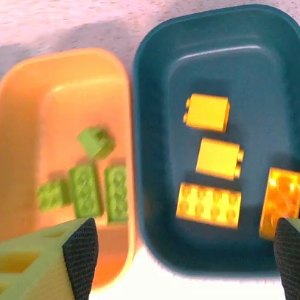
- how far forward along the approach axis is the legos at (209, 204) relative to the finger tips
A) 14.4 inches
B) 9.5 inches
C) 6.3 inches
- C
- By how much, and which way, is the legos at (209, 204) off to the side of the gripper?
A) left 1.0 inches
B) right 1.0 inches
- B
